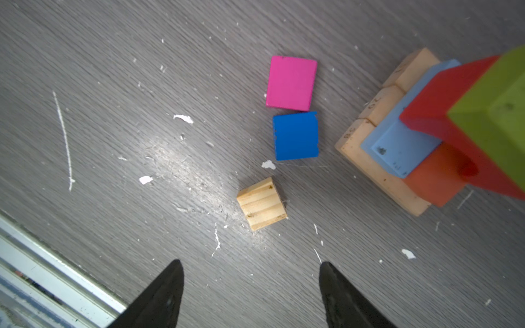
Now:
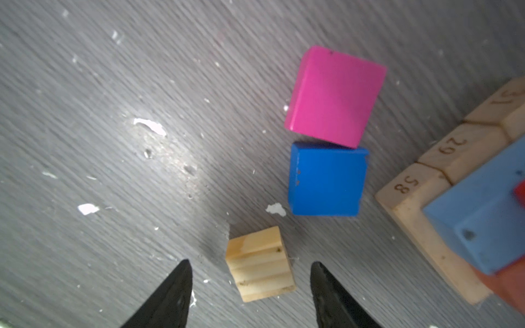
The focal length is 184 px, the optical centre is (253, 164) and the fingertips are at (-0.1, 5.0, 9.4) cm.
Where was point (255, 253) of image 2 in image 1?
[255, 191]
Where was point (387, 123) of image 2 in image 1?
[332, 96]
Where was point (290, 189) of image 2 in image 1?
[274, 146]
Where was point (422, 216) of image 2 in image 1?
[361, 151]
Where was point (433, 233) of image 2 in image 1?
[372, 162]
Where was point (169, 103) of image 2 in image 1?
[194, 102]
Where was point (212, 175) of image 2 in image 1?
[223, 145]
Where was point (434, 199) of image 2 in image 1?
[366, 137]
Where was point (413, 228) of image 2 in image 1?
[358, 160]
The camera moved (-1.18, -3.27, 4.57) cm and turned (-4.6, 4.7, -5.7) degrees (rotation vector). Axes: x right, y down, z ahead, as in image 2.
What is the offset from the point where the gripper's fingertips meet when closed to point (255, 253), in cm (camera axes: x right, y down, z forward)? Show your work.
In image 1: (255, 191)
Lens distortion: small
With the camera's turn undone = (255, 191) rotated by (4.6, -4.7, 5.7) degrees = (238, 175)
Parallax in y = 175 - 253 = -78 px
Pixels from centre = 175 - 164 = 11 px
Depth = (focal length · move down - pixels from centre · move ahead) / parallax = (184 · (-3.27) - 11 · 4.57) / (-78) = (-601.68 - 50.27) / (-78) = -651.95 / (-78) = 8.4 cm
Right of the camera ≈ 0.1 cm
Down from the camera ≈ 3.8 cm
From the fingertips = (right, down, depth) - fingertips = (0.1, 3.8, 8.4) - (-0.1, 5.0, 9.4) = (0.2, -1.2, -1.0) cm
Between the fingers? maybe
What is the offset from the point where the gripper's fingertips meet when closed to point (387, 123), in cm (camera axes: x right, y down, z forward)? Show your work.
In image 1: (332, 96)
Lens distortion: small
With the camera's turn undone = (332, 96) rotated by (4.6, -4.7, 5.7) degrees = (324, 89)
Parallax in x = 324 - 387 = -63 px
Pixels from centre = 324 - 253 = 71 px
Depth = (focal length · move right - pixels from centre · move ahead) / parallax = (184 · (-1.18) - 71 · 4.57) / (-63) = (-217.12 - 324.47) / (-63) = -541.59 / (-63) = 8.6 cm
Right of the camera = (x - centre x) · depth / focal length = (387 - 253) · 8.6 / 184 = 6.3 cm
Down from the camera = (y - centre y) · depth / focal length = (123 - 164) · 8.6 / 184 = -1.9 cm
From the fingertips = (right, down, depth) - fingertips = (6.3, -1.9, 8.6) - (-0.1, 5.0, 9.4) = (6.4, -6.9, -0.8) cm
Between the fingers? no
